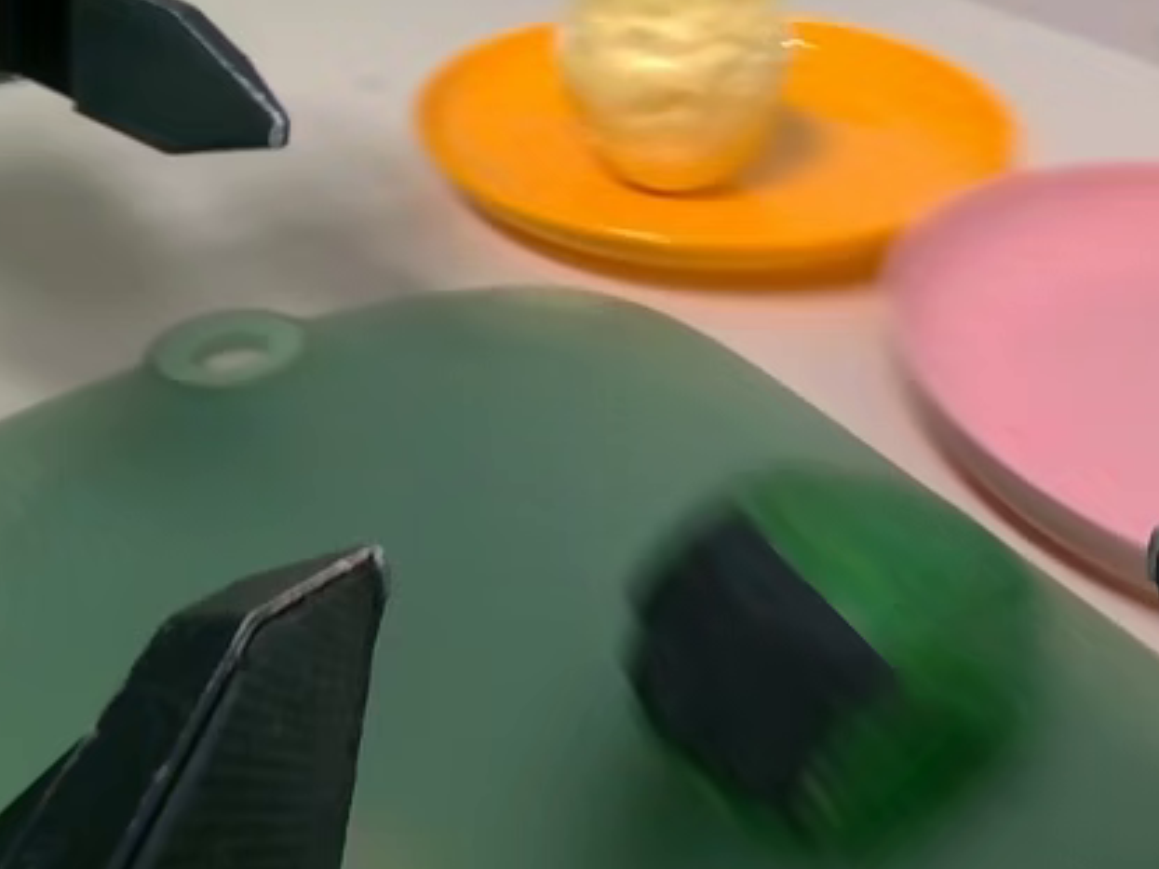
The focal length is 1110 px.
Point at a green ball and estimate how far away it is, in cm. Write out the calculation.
Location: (833, 646)
Edge pixels: (703, 512), (972, 781)
Size in pixels = √((972 − 703)² + (781 − 512)²) = 380 px
Actual size ≈ 5.4 cm
Distance from the camera = focal length × actual size / size in pixels = 1110 × 5.4 / 380 = 15.8 cm
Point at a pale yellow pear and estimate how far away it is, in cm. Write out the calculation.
Location: (674, 46)
Edge pixels: (565, 32), (786, 32)
Size in pixels = 786 − 565 = 221 px
Actual size ≈ 6.6 cm
Distance from the camera = focal length × actual size / size in pixels = 1110 × 6.6 / 221 = 33.1 cm
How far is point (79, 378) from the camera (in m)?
0.271
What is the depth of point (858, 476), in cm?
24.8
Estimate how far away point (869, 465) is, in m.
0.252
